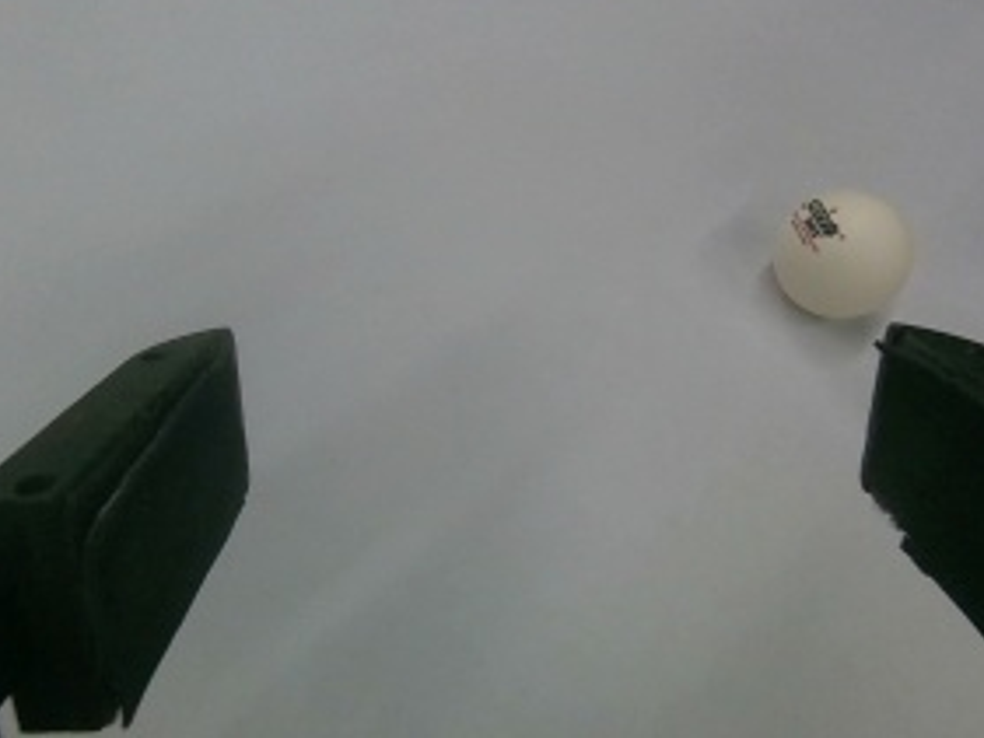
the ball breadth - 3.8 cm
